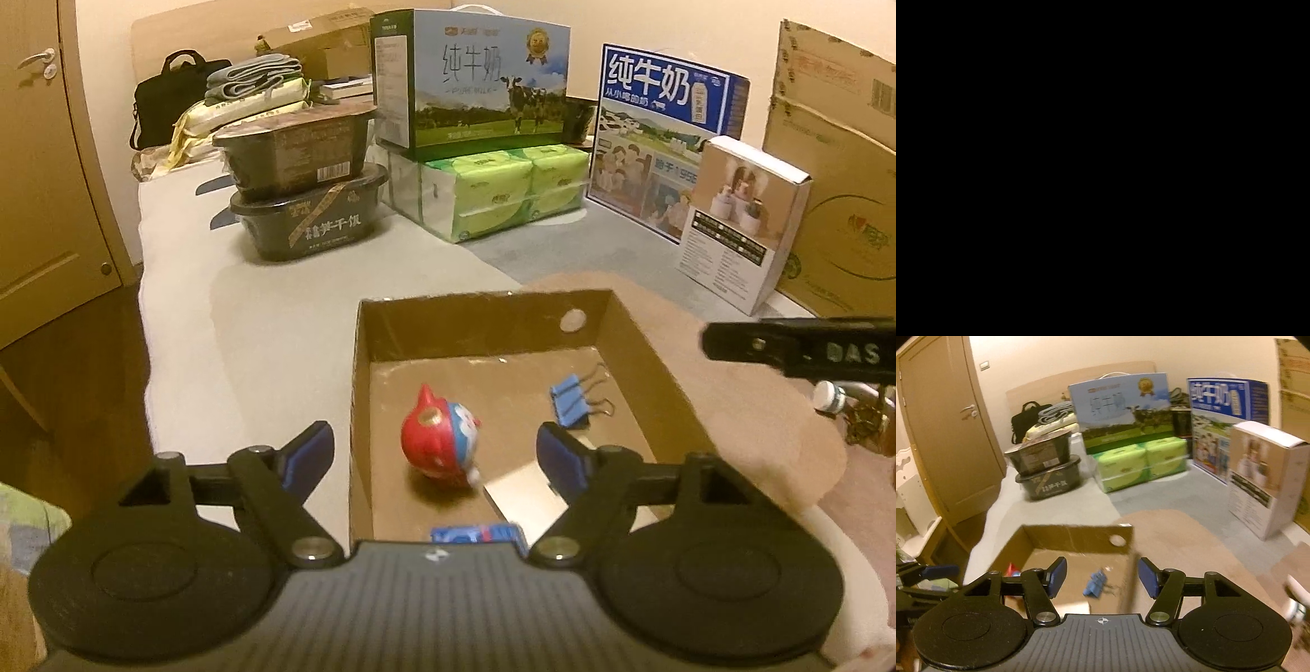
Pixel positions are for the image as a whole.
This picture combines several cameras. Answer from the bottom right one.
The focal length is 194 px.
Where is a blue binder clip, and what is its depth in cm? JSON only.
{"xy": [1094, 585], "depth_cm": 26.9}
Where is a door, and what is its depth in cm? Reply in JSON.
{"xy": [948, 426], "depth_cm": 118.6}
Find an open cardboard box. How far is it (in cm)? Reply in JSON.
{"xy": [1072, 536], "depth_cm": 33.0}
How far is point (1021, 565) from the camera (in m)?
0.340
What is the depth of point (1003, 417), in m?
1.326
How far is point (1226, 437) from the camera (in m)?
0.370
